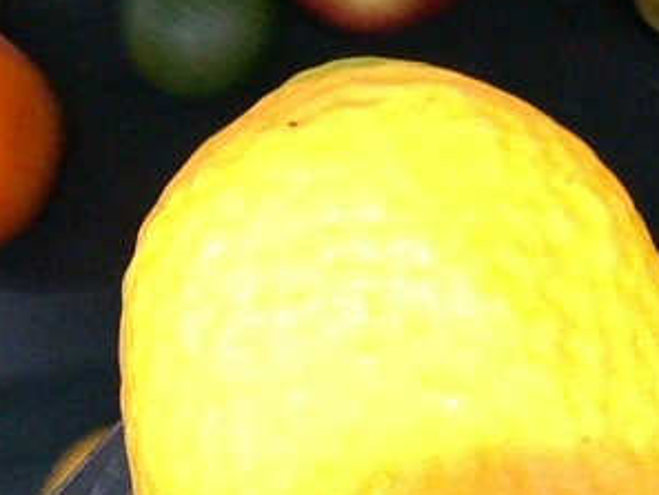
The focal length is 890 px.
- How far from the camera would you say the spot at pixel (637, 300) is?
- About 7.2 centimetres
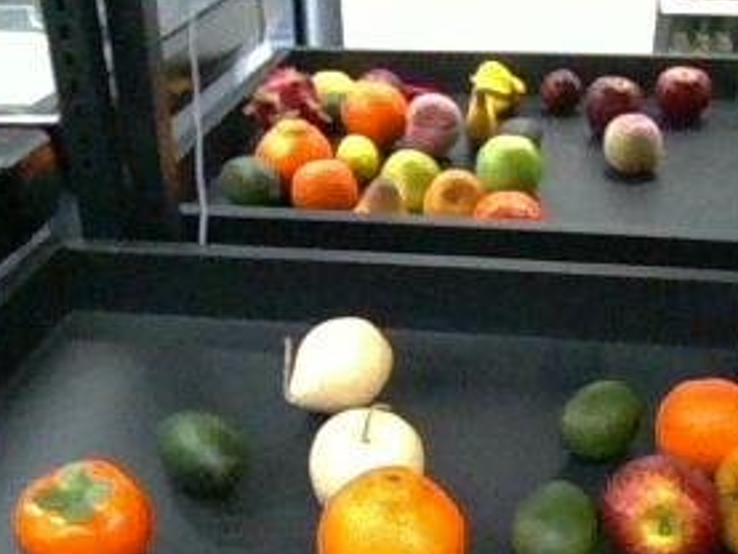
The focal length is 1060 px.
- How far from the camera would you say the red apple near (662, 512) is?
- About 70.0 centimetres
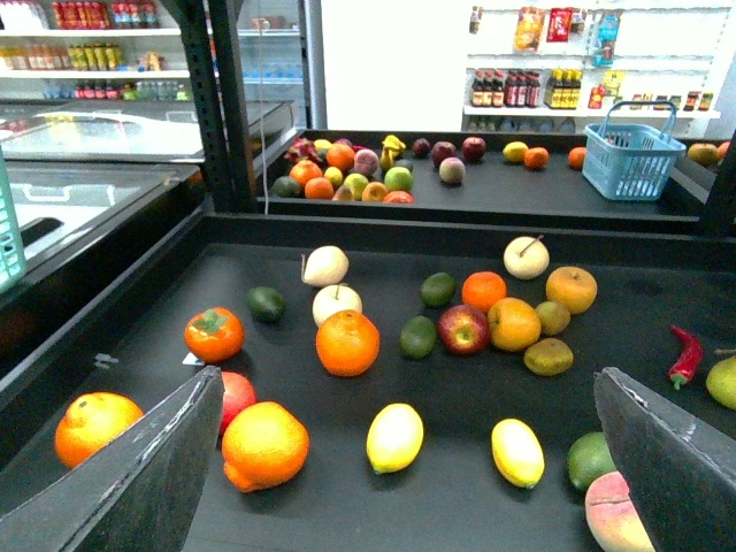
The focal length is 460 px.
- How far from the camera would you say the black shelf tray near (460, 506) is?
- About 52.6 centimetres
